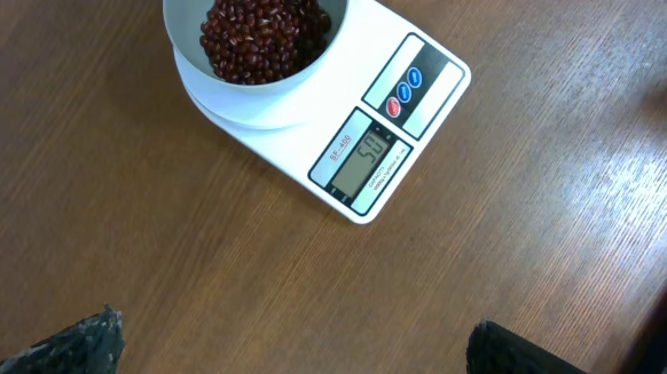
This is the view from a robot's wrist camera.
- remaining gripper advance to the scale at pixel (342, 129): 8.5 inches.
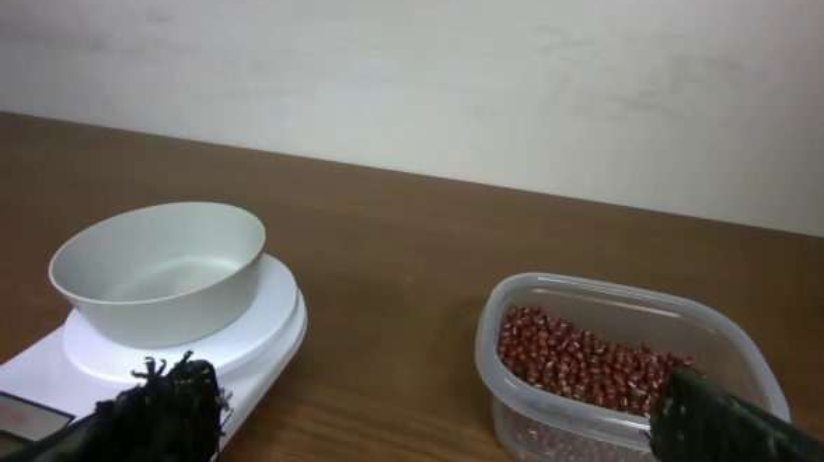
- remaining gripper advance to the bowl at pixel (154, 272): 8.5 inches.
